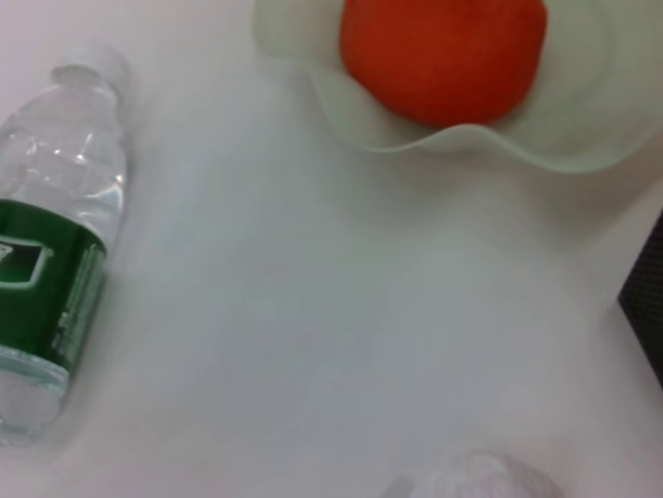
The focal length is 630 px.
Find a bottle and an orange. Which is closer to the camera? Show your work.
Bottle: at (63, 153), depth ≈ 28.4 cm
Orange: at (448, 62), depth ≈ 24.3 cm
Depths: 24.3 < 28.4
Answer: orange
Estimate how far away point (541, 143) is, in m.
0.271
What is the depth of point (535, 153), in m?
0.269
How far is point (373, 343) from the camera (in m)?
0.246
